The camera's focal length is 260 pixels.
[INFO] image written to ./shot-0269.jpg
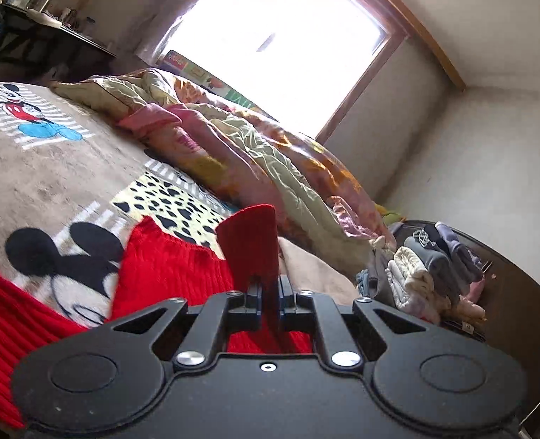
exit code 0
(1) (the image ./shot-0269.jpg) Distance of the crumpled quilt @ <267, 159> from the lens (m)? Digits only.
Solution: 0.898
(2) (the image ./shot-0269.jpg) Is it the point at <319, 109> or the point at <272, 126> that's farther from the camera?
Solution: point at <319, 109>
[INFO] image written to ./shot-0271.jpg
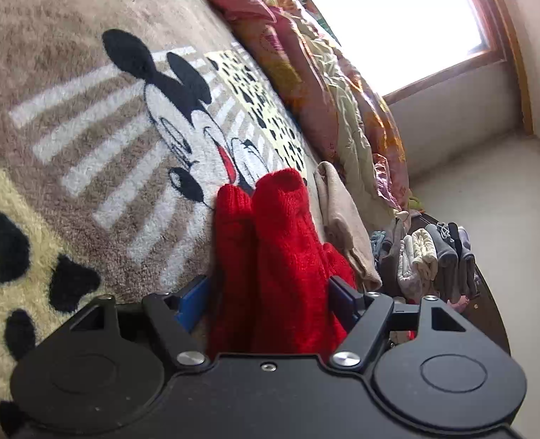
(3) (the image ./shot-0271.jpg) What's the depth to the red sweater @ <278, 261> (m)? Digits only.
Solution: 0.141
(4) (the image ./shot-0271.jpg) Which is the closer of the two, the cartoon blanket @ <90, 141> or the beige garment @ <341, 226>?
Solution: cartoon blanket
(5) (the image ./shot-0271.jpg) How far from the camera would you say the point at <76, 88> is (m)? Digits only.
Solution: 0.108
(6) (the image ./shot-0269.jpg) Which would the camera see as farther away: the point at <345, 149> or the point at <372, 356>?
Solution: point at <345, 149>
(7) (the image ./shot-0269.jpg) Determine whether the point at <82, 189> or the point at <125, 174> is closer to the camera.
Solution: point at <82, 189>
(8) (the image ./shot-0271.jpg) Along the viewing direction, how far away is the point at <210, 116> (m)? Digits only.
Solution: 0.255
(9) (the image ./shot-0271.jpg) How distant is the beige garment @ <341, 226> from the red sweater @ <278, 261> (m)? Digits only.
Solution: 0.361
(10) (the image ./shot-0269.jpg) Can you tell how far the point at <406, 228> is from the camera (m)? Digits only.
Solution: 1.658
